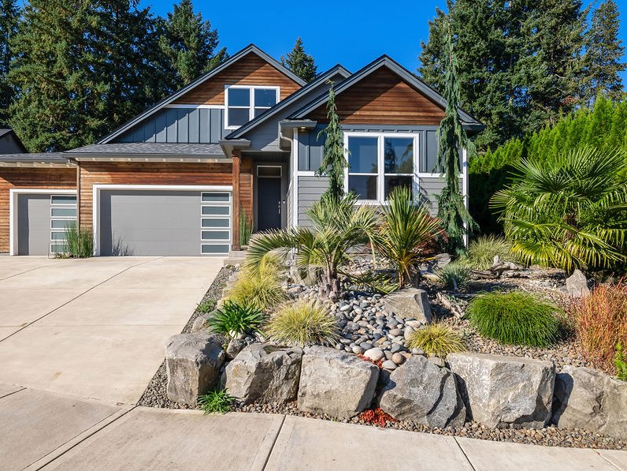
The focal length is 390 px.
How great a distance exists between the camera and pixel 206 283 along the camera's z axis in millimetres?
7591

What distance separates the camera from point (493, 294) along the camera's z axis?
495cm

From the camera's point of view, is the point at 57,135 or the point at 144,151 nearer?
the point at 144,151

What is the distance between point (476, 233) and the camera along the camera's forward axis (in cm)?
1152

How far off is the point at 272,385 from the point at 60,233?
1201cm

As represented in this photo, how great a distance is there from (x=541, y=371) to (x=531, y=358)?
477 millimetres

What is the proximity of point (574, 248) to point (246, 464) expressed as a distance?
5.36 metres

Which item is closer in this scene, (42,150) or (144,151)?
(144,151)

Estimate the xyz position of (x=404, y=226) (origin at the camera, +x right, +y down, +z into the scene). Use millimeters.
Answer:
(1165, -119, 5163)

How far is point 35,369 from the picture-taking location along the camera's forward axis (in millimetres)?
3942

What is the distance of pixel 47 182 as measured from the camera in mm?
12266

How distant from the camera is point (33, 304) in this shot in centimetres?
599

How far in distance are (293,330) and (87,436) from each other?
197cm

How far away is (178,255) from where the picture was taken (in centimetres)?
1215

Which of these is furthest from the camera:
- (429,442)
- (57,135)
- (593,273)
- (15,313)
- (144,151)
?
(57,135)

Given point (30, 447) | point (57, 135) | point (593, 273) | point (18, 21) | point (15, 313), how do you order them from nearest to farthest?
point (30, 447), point (15, 313), point (593, 273), point (57, 135), point (18, 21)

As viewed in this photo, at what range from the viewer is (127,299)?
637 cm

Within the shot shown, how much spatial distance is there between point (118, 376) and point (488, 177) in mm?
11961

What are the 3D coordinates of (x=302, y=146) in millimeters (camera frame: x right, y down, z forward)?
(-296, -2198, 9570)

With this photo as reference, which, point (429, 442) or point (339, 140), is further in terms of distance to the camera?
point (339, 140)

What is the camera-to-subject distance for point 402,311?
4.75 m

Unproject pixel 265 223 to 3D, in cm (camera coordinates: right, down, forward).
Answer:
(-165, -41, 1311)

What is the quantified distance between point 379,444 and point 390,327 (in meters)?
1.58
